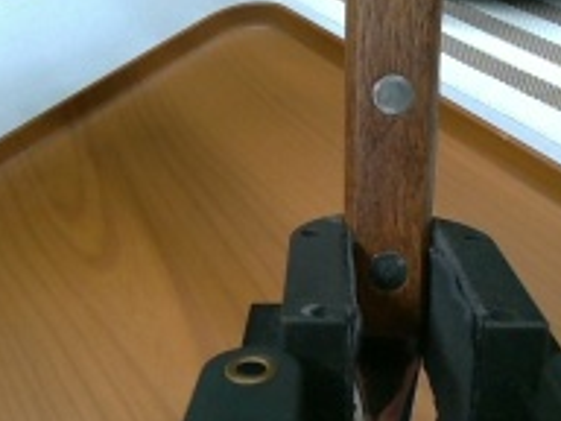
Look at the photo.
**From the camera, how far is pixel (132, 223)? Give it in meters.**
0.273

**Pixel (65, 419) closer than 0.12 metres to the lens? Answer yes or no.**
no

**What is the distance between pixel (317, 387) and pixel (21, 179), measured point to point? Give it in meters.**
0.280

